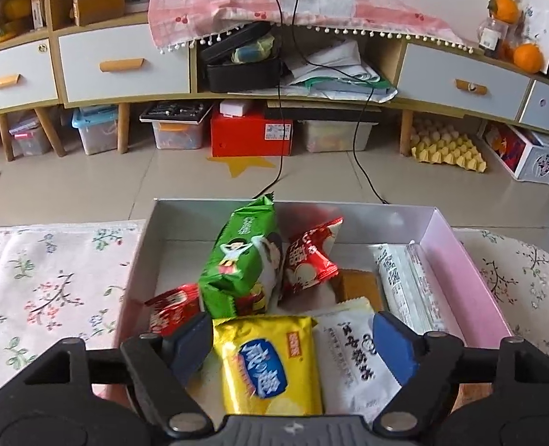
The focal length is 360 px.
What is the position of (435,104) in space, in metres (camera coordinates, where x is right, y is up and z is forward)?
(0.463, 0.350, 0.926)

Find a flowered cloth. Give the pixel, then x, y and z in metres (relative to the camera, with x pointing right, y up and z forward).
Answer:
(8,292), at (-0.232, -0.057, 0.241)

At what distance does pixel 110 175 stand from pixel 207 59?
41.3 centimetres

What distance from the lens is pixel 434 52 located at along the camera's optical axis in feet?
2.67

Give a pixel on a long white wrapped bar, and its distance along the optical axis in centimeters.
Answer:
(410, 287), 24.6 centimeters

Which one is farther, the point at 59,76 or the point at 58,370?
the point at 59,76

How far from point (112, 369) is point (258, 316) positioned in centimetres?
12.2

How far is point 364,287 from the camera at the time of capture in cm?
26.6

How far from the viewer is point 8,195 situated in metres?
0.84

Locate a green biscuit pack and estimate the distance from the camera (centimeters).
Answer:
[243, 269], 21.3 centimeters

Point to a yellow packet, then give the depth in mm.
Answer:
[269, 369], 182 mm

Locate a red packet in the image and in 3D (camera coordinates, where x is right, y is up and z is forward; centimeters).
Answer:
(312,261), at (2.7, -2.8, 25.7)

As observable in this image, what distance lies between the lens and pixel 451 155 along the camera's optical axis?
3.474ft

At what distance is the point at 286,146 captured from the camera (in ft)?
3.27

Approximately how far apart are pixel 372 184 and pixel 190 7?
0.67m

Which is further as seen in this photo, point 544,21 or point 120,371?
point 544,21

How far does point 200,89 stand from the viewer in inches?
34.49

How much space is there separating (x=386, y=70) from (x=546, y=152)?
682 mm

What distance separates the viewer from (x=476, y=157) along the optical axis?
1.09 meters

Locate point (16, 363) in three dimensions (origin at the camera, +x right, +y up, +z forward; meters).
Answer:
(-0.195, -0.102, 0.199)

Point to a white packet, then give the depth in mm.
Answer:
(355, 369), 199 mm

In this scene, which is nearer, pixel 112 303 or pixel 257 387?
pixel 257 387

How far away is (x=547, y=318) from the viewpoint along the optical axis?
26.4 centimetres
